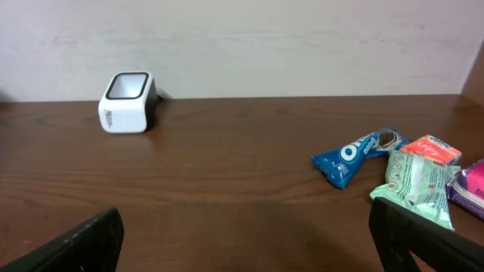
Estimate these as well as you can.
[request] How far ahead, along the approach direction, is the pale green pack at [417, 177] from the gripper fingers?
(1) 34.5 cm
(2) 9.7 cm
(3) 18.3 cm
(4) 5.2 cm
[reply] 3
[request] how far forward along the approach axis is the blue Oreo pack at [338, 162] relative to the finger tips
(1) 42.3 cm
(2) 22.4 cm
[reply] 2
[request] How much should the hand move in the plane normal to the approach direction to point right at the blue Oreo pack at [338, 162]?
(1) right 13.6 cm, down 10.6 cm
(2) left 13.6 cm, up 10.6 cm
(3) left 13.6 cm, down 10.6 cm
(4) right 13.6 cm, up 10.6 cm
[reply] 1
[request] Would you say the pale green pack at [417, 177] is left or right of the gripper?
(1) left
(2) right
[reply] 2
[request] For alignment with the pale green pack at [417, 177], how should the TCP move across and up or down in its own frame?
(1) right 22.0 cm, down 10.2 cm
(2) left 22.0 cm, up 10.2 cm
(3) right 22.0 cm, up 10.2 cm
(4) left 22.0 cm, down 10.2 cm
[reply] 1
